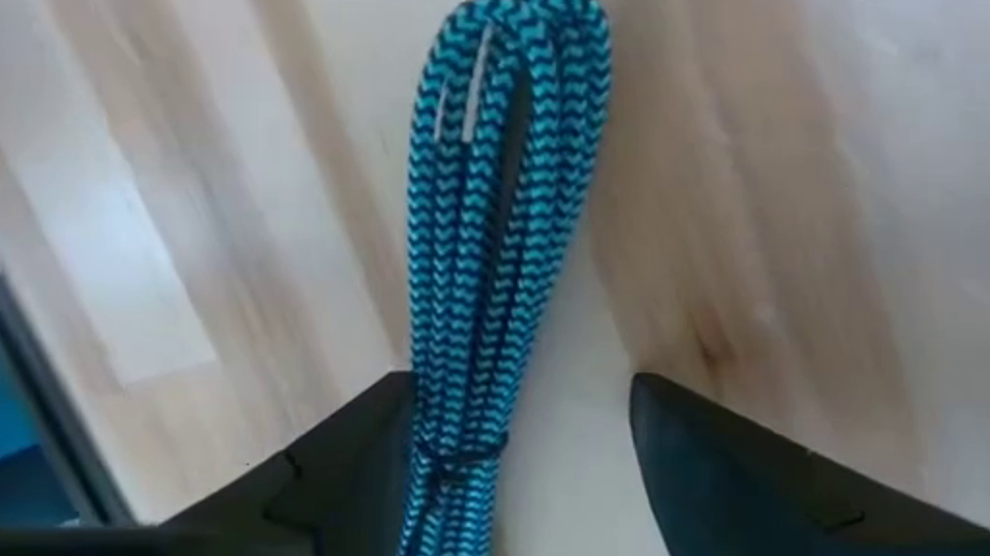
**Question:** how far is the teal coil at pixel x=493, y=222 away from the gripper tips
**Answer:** About 3.1 centimeters.

